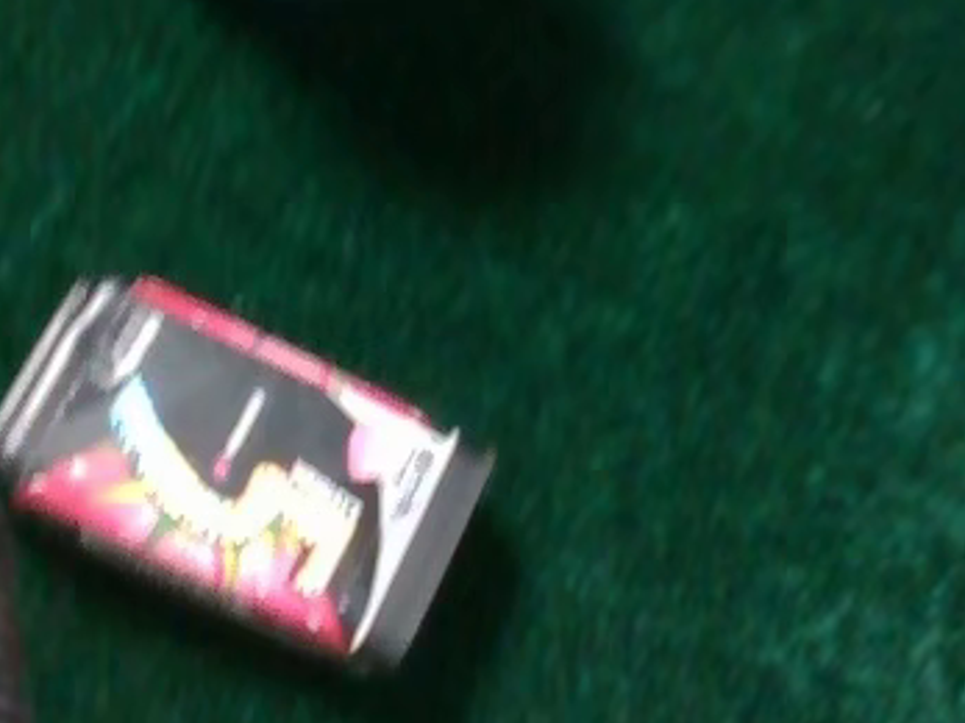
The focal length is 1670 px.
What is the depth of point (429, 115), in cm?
35.8
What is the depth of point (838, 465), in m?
0.362
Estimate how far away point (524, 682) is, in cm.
32.7
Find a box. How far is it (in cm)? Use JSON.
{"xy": [240, 465], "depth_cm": 28.2}
